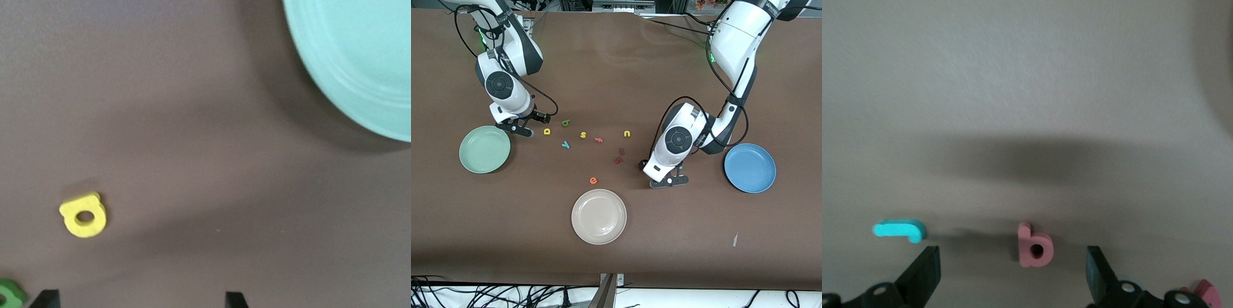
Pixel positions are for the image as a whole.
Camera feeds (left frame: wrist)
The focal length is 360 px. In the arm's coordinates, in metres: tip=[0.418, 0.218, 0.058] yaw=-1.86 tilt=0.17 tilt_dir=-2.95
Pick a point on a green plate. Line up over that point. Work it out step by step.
Green plate: pixel (388, 36)
Spot straight below the gripper: (141, 242)
Gap right in the picture ~ 0.141 m
Gap up in the picture ~ 0.123 m
Picture right, in the arm's axes = (cos(yaw), sin(yaw)) = (cos(-1.86), sin(-1.86)) = (-0.285, -0.958)
Picture up, in the arm's axes = (-sin(yaw), cos(yaw)) = (0.958, -0.285)
Move = gap right * picture right + gap up * picture up = 0.141 * (-0.285, -0.958) + 0.123 * (0.958, -0.285) = (0.078, -0.170) m
Target = tip + move = (0.418, 0.218) + (0.078, -0.170) = (0.496, 0.048) m
Length of the move = sqrt(0.078**2 + (-0.170)**2) = 0.187 m
Already lined up (within 0.02 m)? 0.187 >= 0.02, so no
